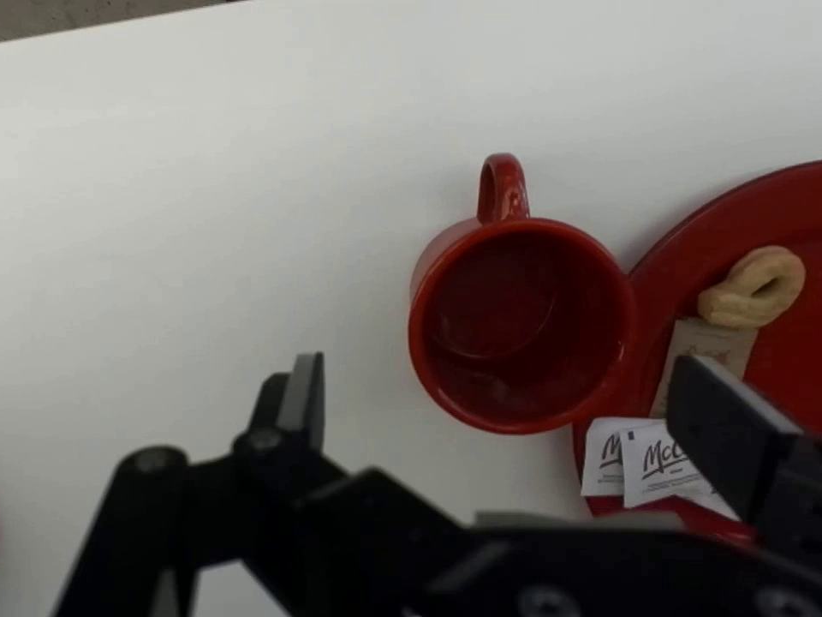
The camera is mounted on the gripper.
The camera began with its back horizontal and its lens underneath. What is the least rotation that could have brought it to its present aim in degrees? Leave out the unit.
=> 14
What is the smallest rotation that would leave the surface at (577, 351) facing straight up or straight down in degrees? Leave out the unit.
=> 87
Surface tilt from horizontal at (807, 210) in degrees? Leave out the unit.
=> 10
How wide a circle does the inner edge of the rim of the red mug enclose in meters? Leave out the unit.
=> 0.081
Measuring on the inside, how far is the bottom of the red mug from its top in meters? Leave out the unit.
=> 0.081
